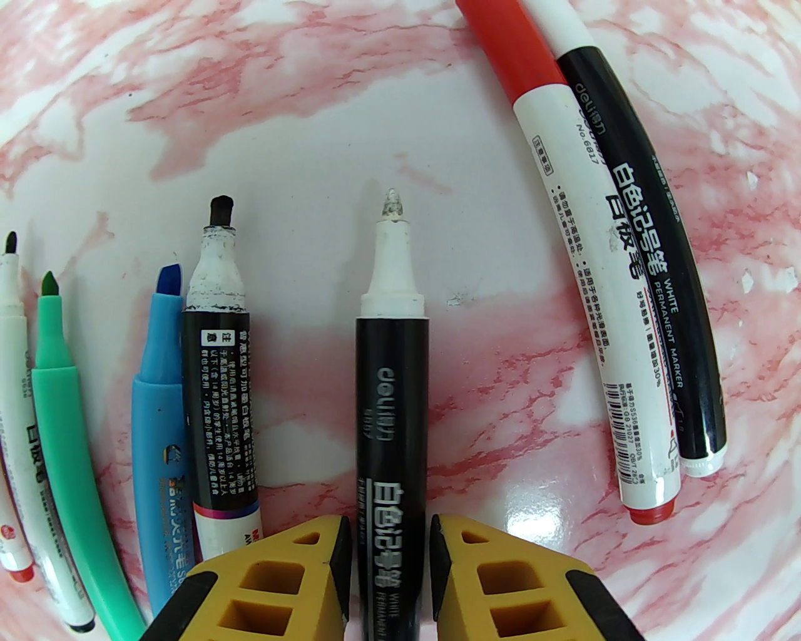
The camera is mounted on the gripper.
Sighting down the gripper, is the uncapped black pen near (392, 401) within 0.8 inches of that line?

no

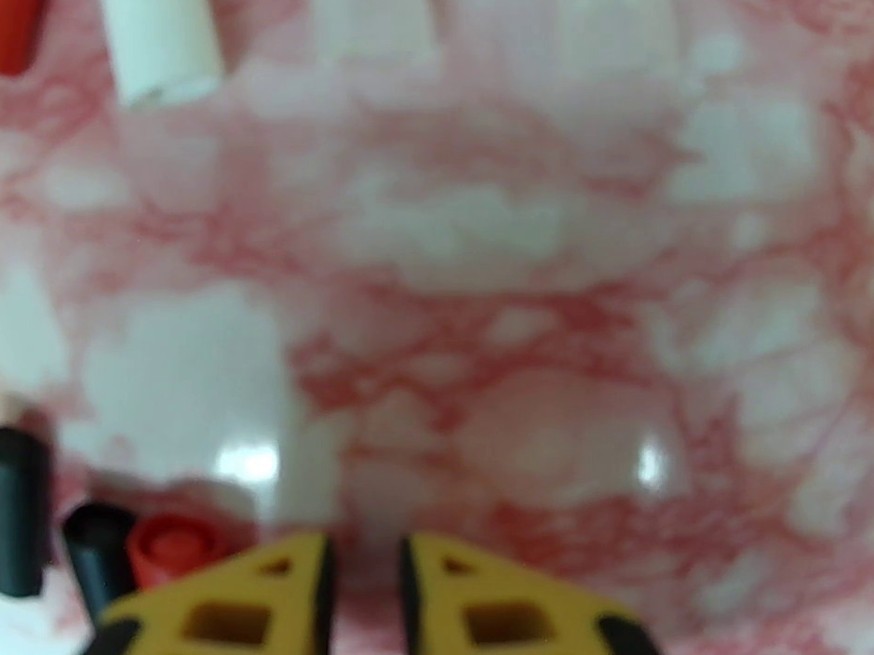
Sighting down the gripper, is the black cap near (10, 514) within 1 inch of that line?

no

